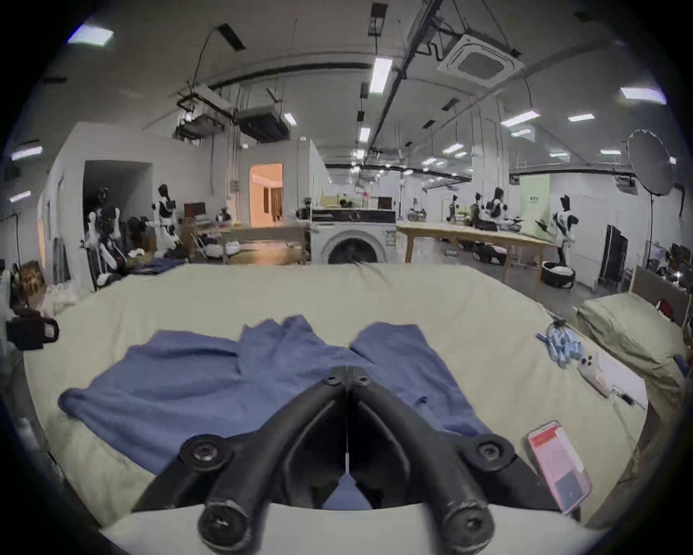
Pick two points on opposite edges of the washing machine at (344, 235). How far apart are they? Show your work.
Actual size ≈ 58.0 cm
Edges: (310, 236), (396, 235)
Size in pixels = √((396 - 310)² + (236 - 235)²) = 86 px
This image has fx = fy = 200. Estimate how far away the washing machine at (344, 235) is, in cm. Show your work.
Distance = focal length × actual size / size in pixels = 200 × 58.0 / 86 = 134.9 cm
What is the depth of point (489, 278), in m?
0.808
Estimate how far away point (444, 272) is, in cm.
87.7
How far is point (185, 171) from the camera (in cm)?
386.4
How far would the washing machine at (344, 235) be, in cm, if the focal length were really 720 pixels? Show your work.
Distance = focal length × actual size / size in pixels = 720 × 58.0 / 86 = 485.6 cm
